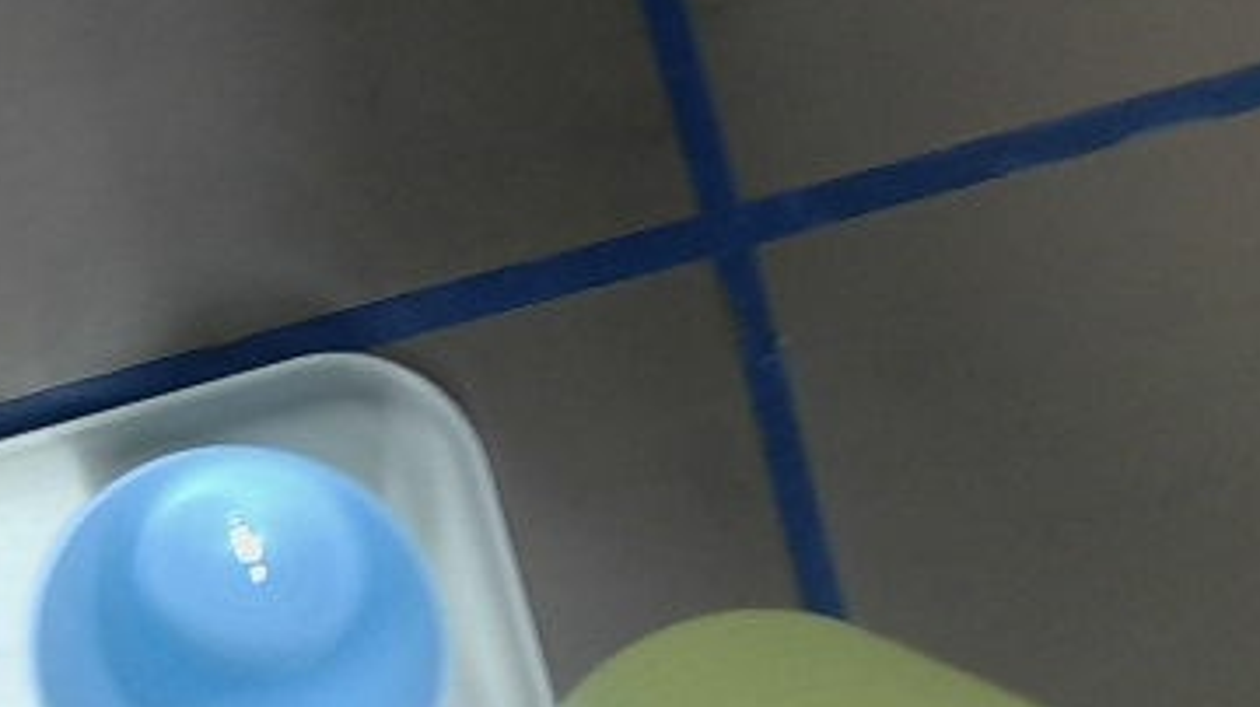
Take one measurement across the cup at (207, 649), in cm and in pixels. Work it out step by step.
Actual size ≈ 7.9 cm
Edge pixels: (36, 649), (446, 649)
Apparent size = 446 - 36 = 410 px
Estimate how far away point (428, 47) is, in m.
0.367
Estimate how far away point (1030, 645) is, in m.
0.398
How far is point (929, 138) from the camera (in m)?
0.377
